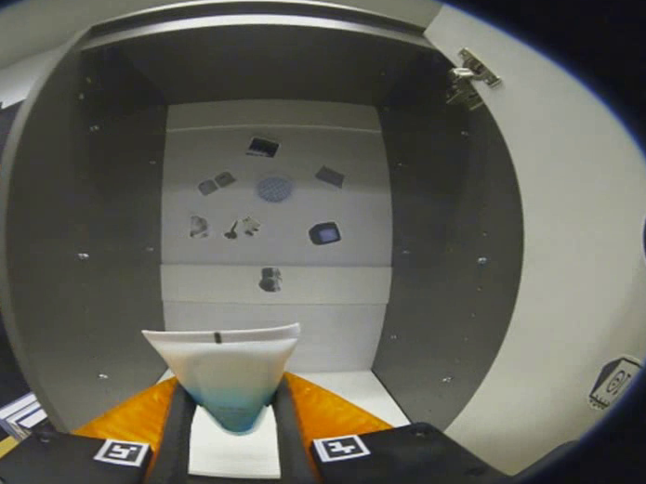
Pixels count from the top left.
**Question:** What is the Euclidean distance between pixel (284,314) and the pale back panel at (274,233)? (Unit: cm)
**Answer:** About 14.5cm

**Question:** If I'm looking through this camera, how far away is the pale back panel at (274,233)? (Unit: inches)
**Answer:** About 18.0in

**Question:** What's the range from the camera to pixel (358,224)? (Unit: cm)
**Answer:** About 47.8cm

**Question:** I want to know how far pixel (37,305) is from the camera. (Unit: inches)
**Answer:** About 5.8in

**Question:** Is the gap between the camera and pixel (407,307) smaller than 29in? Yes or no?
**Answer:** Yes

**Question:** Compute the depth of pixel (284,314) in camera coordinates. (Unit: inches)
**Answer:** About 18.2in

